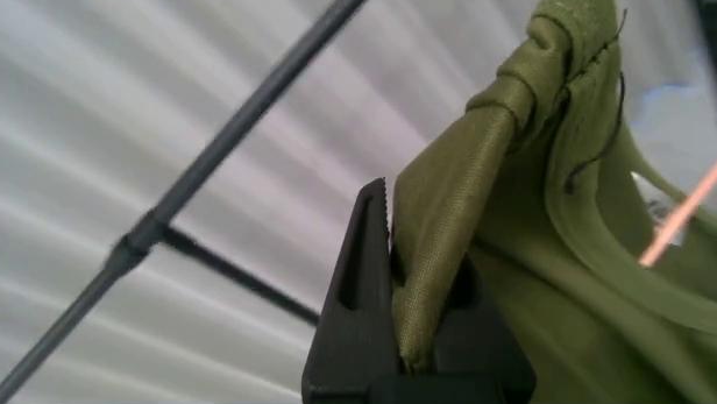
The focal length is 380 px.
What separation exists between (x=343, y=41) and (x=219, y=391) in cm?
119.7

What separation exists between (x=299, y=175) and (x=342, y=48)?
36.2cm

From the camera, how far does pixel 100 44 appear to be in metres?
0.785

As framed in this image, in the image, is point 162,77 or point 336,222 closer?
point 162,77

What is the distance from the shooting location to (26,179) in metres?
0.843

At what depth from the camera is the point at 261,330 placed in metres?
1.250

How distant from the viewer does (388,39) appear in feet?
3.210

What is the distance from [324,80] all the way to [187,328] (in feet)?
2.790

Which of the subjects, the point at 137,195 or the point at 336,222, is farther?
the point at 336,222

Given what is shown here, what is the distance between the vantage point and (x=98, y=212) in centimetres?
92.4

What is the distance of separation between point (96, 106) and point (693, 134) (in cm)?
166.2

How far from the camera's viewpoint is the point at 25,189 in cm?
85.1

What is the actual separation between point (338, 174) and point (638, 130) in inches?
41.58

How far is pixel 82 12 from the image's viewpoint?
74.9 cm

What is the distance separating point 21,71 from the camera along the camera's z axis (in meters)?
0.754

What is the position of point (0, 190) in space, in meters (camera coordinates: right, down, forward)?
(-0.802, -0.026, 0.834)

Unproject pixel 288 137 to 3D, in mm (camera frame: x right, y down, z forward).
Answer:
(-189, -171, 1009)

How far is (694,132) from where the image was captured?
1153 mm

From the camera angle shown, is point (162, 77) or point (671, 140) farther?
point (671, 140)

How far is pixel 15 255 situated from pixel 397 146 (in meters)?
1.023

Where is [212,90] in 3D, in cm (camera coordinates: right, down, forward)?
(-35.1, -26.8, 90.0)
